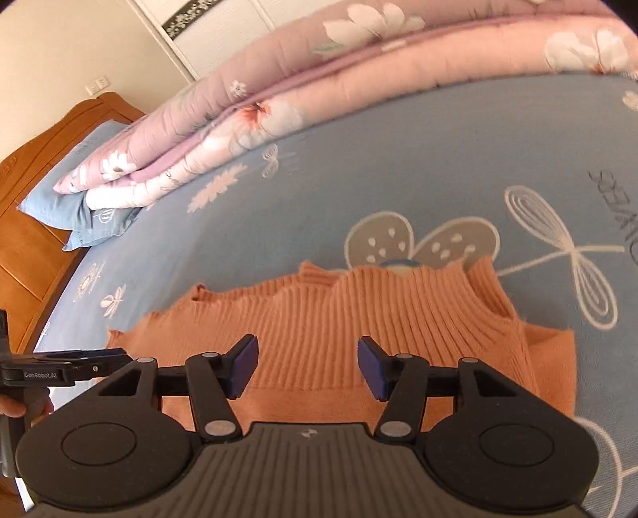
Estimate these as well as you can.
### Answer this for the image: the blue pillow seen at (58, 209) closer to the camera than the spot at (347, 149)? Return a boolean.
False

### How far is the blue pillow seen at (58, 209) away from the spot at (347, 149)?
That's roughly 1081 millimeters.

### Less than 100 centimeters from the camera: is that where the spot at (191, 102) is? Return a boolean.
True

